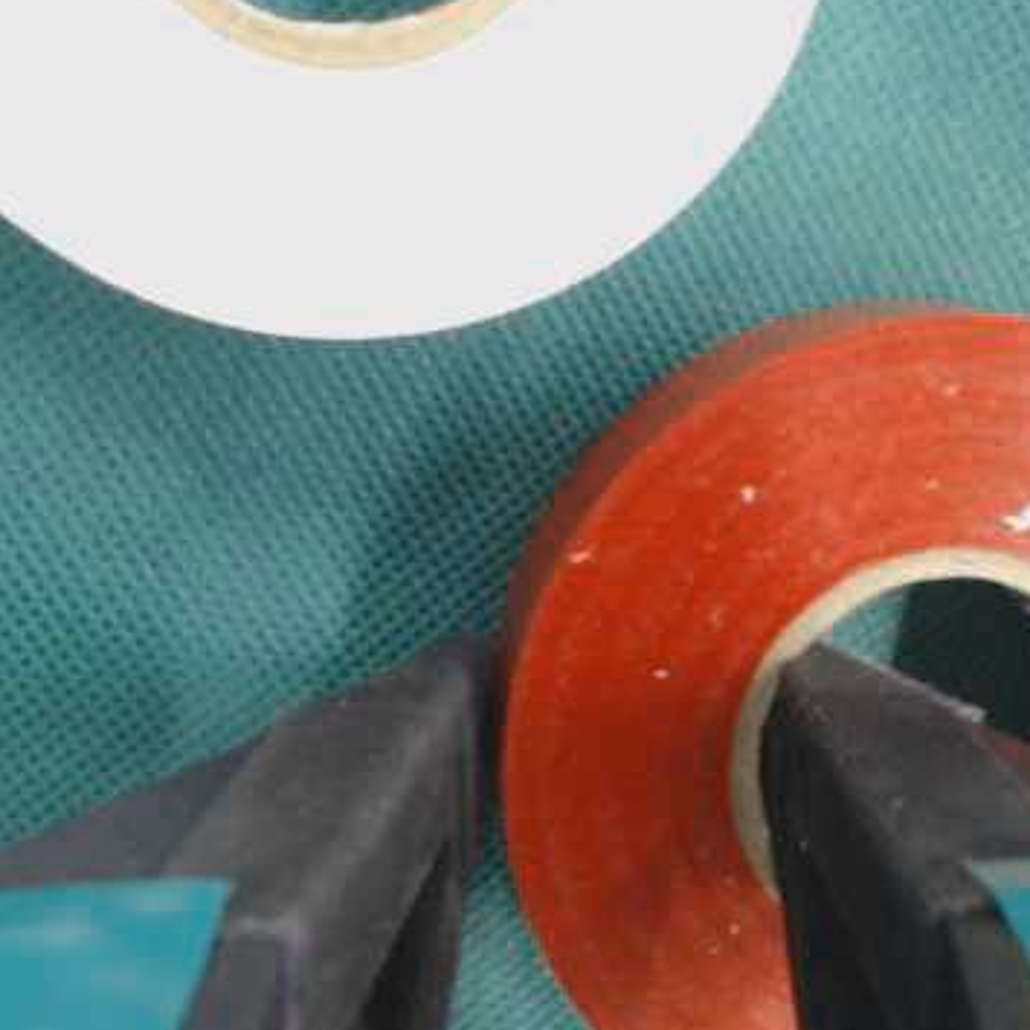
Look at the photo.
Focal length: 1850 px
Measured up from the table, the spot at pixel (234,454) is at 0 millimeters.
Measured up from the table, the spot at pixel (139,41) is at 17 millimeters.
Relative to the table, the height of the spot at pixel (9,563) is 0 millimeters.
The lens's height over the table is 155 millimeters.
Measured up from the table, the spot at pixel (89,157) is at 17 millimeters.
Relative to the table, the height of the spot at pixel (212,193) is 17 millimeters.
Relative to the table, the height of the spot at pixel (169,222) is 17 millimeters.
